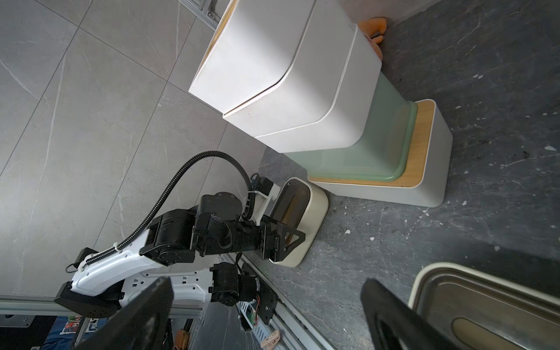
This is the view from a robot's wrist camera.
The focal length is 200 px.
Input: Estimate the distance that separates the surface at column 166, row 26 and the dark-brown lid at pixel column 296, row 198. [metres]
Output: 0.719
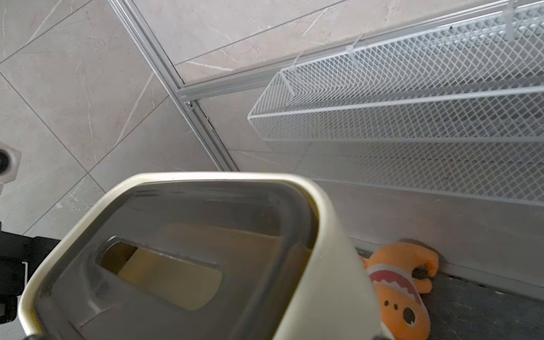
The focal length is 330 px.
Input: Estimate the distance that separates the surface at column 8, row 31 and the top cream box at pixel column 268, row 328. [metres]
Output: 0.705
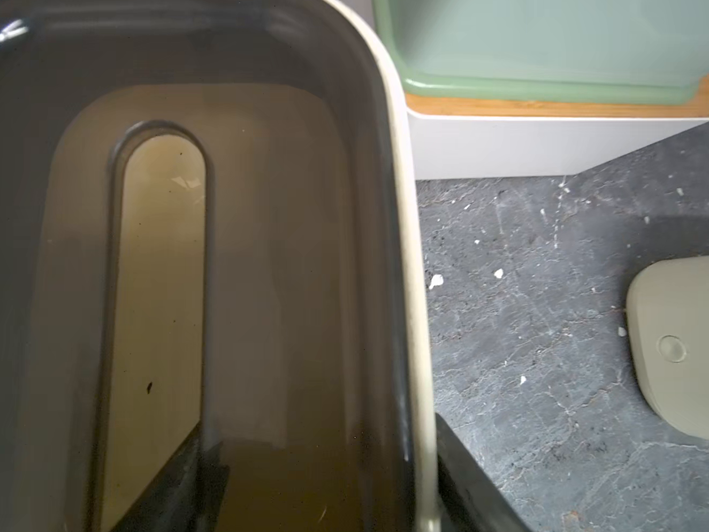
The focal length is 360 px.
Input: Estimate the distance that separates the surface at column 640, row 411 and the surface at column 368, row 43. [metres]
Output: 0.340
